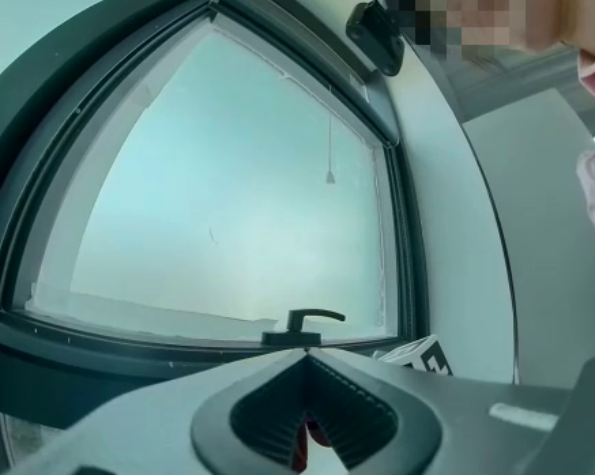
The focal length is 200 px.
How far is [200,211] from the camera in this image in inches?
12.21

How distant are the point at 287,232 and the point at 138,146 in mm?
303

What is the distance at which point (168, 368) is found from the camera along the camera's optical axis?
0.173 m

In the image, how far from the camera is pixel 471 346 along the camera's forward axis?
1.411ft

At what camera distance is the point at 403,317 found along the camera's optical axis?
54.5 cm

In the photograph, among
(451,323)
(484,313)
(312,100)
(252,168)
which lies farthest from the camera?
(312,100)

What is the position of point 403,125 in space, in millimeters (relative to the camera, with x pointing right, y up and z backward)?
(513, 551, -881)

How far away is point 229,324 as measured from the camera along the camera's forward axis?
11.37 inches

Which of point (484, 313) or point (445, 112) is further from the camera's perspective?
point (445, 112)

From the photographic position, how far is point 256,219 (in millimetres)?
371

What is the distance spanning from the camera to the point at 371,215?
0.643m

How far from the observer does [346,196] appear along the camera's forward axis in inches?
22.71

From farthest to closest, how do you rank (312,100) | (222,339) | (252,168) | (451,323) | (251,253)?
1. (312,100)
2. (451,323)
3. (252,168)
4. (251,253)
5. (222,339)

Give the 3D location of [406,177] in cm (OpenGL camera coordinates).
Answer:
(41.2, 23.2, -72.0)

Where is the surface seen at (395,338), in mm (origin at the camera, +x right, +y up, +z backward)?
(282, -287, -518)

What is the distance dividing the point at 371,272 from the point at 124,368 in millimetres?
569

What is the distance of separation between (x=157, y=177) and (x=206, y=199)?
0.084m

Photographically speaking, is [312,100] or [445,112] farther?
[445,112]

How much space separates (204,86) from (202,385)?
51.5 cm

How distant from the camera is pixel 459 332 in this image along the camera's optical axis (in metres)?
0.473

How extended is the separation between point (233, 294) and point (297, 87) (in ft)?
2.086

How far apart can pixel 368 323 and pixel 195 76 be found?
72.2 cm

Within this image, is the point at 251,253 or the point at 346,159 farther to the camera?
the point at 346,159
